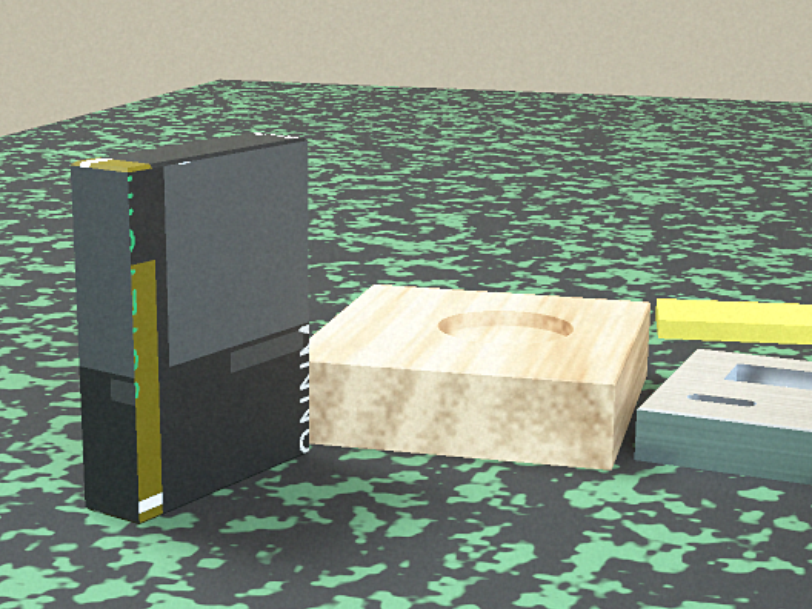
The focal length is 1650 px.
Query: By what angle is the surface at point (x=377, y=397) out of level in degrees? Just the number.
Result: 90
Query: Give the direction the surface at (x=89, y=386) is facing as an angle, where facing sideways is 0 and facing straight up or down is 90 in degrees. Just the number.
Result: 0
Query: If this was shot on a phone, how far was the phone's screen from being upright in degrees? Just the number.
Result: 13
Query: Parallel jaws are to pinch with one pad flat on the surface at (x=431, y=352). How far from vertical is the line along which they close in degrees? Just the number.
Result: 0
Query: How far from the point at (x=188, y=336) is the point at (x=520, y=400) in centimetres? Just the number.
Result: 8
